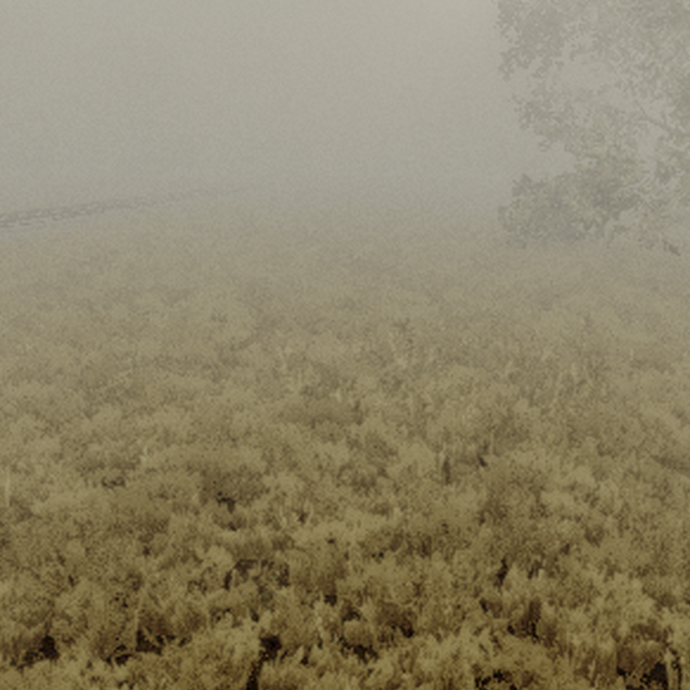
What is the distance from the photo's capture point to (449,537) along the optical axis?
6578 millimetres

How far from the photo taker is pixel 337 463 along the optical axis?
800cm

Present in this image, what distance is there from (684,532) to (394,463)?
289 centimetres

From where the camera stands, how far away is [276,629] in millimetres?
5427

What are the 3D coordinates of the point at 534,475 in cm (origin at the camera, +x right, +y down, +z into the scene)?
(198, 137, 761)

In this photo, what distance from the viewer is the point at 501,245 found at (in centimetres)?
2664

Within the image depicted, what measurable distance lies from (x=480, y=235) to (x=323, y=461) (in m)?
23.3

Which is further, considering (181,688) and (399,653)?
(399,653)

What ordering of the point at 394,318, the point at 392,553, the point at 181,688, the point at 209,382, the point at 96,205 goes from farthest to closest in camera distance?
the point at 96,205 > the point at 394,318 > the point at 209,382 > the point at 392,553 > the point at 181,688

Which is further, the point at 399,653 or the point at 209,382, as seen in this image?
the point at 209,382

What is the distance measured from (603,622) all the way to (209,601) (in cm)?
299

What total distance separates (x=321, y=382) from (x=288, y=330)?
348 cm

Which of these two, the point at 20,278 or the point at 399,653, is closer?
the point at 399,653

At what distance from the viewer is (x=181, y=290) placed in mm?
17340

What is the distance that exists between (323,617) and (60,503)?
2.87m

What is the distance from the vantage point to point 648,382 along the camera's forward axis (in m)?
10.7

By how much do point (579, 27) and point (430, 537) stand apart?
24.2 m

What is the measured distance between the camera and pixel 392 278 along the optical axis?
1962 centimetres

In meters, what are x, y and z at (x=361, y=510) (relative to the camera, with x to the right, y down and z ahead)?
(0.18, 1.67, 7.42)

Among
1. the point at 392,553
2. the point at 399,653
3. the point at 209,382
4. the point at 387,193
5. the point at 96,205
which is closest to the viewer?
the point at 399,653

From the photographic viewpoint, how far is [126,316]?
49.3ft

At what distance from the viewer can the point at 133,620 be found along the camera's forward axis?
5.52 meters
